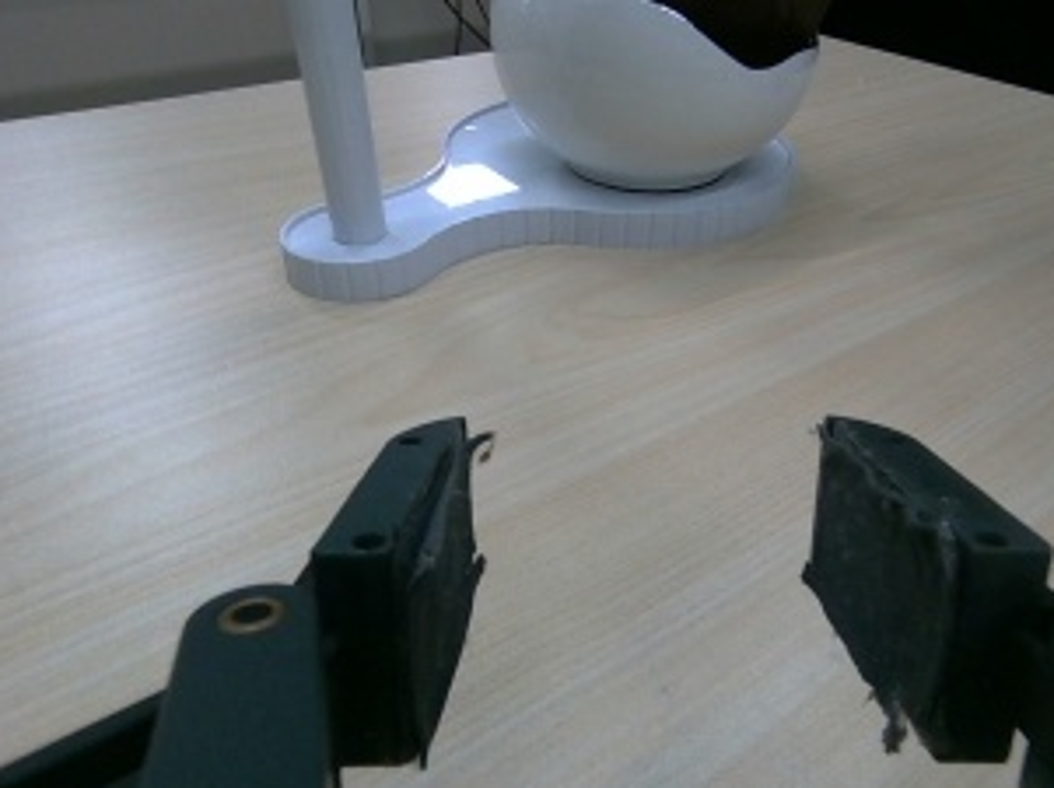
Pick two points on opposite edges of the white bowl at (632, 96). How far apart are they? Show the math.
True span ≈ 11.6 cm
Edges: (505, 94), (803, 94)
Span in the image = 803 − 505 = 298 px
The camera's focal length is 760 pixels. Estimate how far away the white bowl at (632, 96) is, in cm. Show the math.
Distance from the camera = focal length × true span / span in the image = 760 × 11.6 / 298 = 29.6 cm
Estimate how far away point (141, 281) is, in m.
0.275
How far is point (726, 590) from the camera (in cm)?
17.4
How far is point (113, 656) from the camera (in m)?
0.154
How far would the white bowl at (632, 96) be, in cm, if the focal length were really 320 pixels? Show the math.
Distance from the camera = focal length × true span / span in the image = 320 × 11.6 / 298 = 12.5 cm
